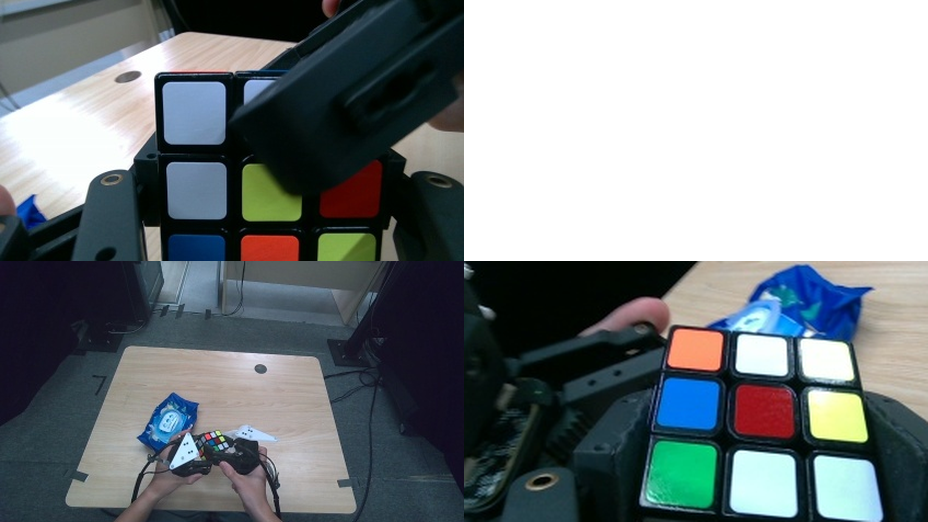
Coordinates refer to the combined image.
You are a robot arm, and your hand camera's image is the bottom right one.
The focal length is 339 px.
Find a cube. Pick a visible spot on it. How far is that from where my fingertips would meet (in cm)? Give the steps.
Where the fingertips would meet: at (751, 412), depth ≈ 11.2 cm
Cube: at (762, 412), depth ≈ 8.2 cm
Forward = object depth - fingertip depth = 8.2 - 11.2 = -3.0 cm
Right of the fingertips ≈ 0.0 cm
Down from the fingertips ≈ -0.2 cm
Straight-line distance = √(forward² + right² + down²) = √((-3.0)² + 0.0² + (-0.2)²) = 3.0 cm
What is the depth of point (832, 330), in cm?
25.1
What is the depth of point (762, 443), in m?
0.078
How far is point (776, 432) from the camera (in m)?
0.080
